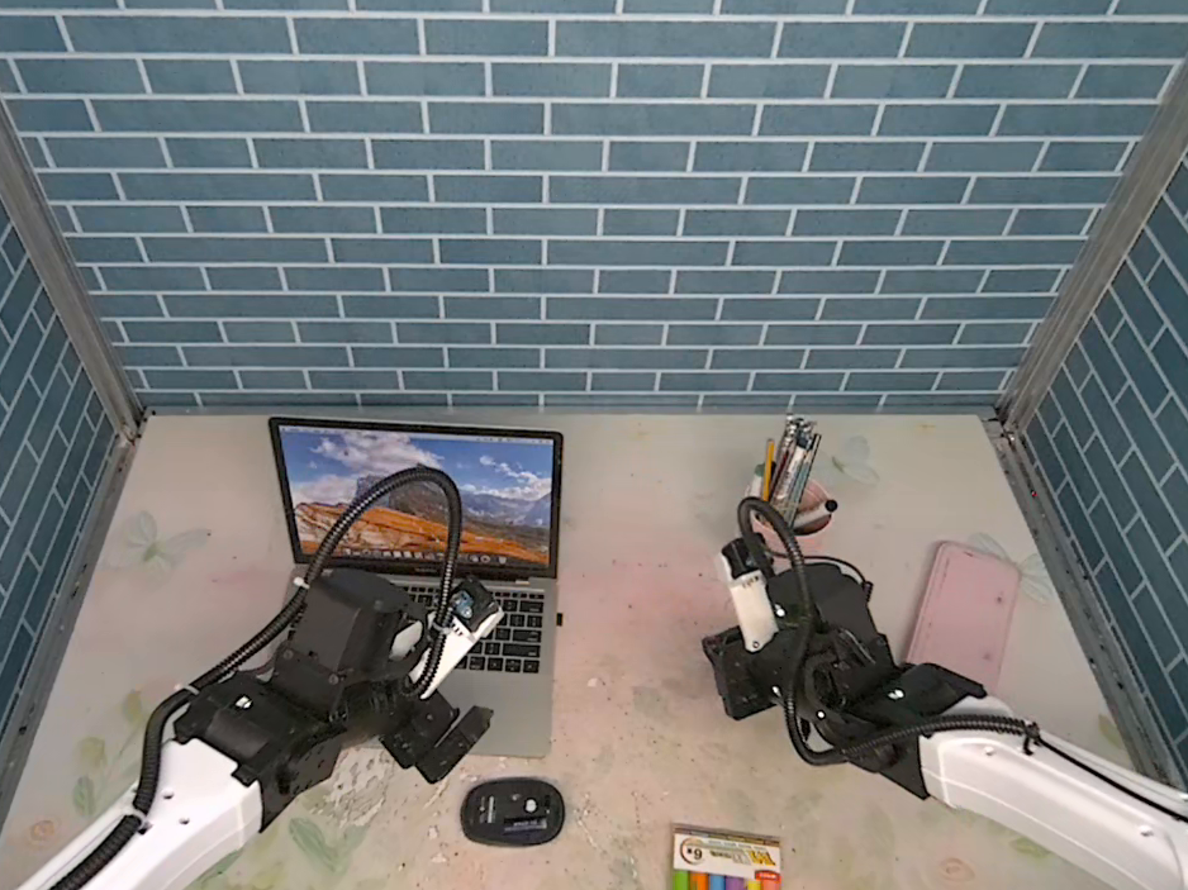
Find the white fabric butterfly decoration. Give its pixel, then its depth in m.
(146, 546), 1.099 m
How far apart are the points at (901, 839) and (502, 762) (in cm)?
38.8
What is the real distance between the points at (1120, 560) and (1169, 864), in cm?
71.1
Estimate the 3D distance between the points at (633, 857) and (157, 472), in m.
0.752
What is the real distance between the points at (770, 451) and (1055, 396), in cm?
49.8
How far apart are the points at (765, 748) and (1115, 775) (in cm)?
44.2
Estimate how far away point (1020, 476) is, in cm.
121.5
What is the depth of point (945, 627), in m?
1.008
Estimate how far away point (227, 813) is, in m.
0.517
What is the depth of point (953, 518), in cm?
113.5
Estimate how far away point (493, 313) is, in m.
1.153
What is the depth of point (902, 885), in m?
0.856
